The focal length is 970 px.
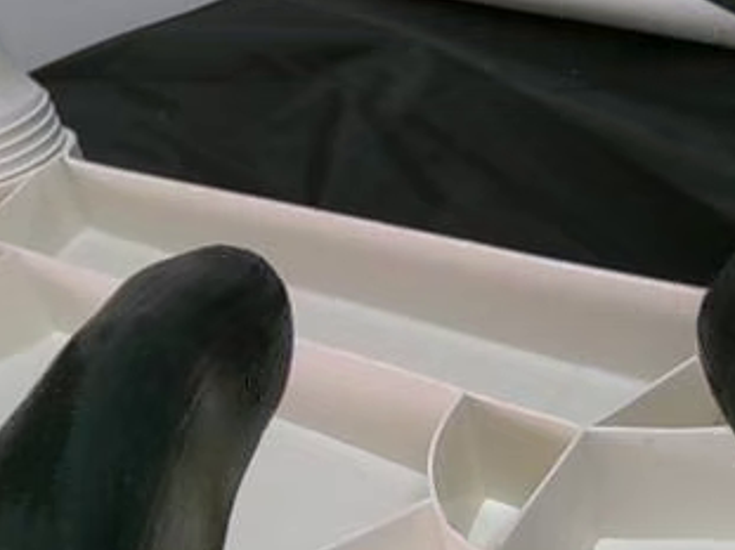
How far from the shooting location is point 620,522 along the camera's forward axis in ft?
0.674

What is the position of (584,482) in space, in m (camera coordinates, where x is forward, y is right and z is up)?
(0.199, 0.046, -0.043)

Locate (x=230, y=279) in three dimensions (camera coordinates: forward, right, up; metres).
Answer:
(0.094, -0.013, 0.000)

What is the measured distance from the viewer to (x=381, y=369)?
0.234m

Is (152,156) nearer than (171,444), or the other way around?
(171,444)

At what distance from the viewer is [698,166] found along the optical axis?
34.8cm

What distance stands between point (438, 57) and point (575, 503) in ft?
1.075

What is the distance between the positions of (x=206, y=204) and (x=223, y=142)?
0.129 m

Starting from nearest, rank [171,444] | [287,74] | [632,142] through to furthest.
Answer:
1. [171,444]
2. [632,142]
3. [287,74]

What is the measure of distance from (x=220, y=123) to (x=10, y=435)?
1.359ft

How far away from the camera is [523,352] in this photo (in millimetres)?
265

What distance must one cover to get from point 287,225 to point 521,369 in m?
0.092

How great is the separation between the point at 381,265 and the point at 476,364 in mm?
43

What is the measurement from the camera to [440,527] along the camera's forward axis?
205 mm

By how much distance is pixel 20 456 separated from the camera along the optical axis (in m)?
0.065

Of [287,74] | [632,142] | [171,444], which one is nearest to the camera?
[171,444]

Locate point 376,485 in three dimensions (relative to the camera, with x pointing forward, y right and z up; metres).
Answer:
(0.239, 0.003, -0.052)

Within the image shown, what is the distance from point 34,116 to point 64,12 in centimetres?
23.4

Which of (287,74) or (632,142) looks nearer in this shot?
(632,142)

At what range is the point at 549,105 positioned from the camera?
417mm

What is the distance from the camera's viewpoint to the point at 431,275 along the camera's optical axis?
274 millimetres

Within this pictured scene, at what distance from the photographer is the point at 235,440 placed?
0.086m
